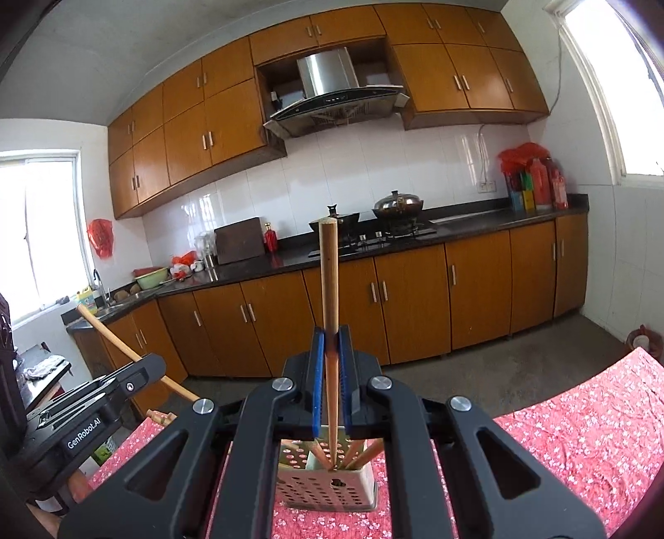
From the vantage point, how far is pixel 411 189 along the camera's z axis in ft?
5.674

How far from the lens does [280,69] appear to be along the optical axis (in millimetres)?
1397

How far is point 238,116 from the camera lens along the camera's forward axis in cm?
137.7

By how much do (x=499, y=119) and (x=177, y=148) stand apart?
2.384 meters

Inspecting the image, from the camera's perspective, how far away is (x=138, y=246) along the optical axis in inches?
78.29

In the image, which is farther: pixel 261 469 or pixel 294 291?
pixel 294 291

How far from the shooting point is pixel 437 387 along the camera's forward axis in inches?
47.43

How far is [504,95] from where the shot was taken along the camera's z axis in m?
1.123

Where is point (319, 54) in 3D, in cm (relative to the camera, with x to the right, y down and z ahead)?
(-8.2, -144.4, 126.4)

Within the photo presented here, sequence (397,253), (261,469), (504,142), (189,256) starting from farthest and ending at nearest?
(189,256) → (504,142) → (397,253) → (261,469)

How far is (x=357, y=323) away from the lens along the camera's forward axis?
140.8 centimetres

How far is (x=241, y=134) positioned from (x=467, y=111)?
4.798ft

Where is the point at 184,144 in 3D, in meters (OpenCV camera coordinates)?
(-1.060, -0.896, 1.460)

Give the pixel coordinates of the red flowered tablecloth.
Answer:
(581, 419)

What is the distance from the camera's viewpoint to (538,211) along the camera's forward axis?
1.226m

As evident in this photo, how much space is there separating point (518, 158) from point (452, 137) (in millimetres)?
536

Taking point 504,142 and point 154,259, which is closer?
point 504,142

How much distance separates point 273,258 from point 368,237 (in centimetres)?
62.1
